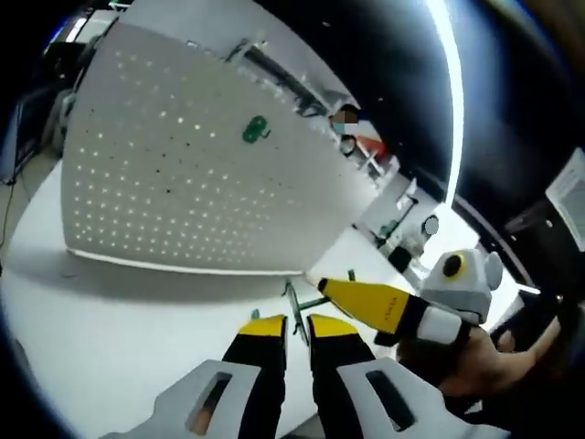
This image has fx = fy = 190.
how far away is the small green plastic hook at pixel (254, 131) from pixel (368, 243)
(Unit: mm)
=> My estimate is 1868 millimeters.
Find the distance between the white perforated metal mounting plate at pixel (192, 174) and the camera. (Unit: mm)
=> That's 248 millimeters.
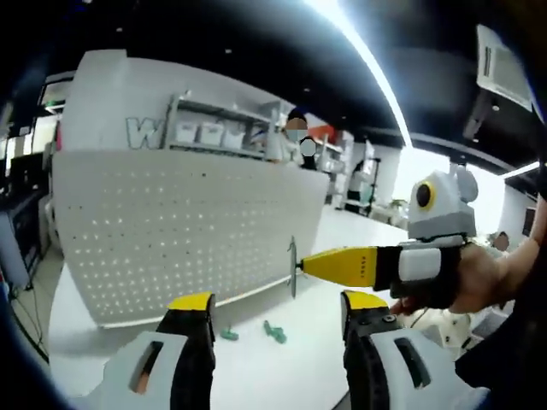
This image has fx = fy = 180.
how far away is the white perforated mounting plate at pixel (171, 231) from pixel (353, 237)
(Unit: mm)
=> My estimate is 1116 millimeters.
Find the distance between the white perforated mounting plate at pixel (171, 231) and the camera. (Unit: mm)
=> That's 292 millimeters.
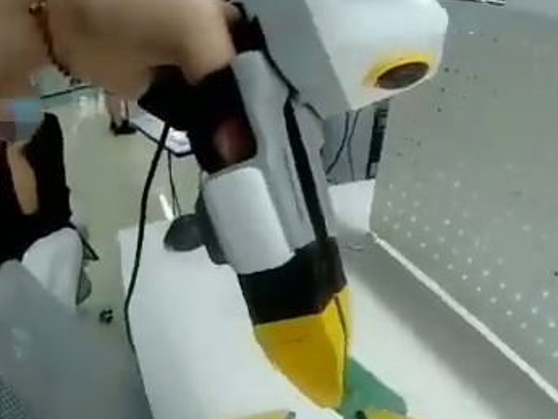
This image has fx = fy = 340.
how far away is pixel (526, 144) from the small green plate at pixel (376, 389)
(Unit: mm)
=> My estimate is 293 millimeters.
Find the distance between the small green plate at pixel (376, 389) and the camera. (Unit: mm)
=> That's 119 millimeters.
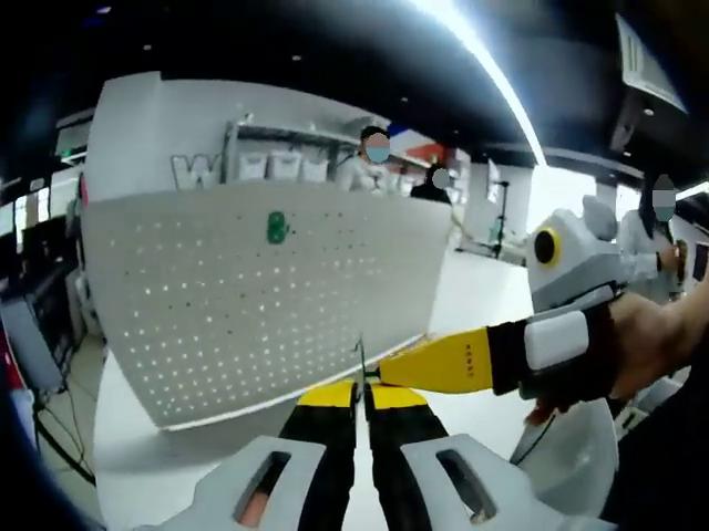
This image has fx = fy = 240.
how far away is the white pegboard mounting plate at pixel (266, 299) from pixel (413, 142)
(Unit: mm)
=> My estimate is 4350 millimeters.
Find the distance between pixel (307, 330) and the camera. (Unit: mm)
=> That's 377 millimeters.
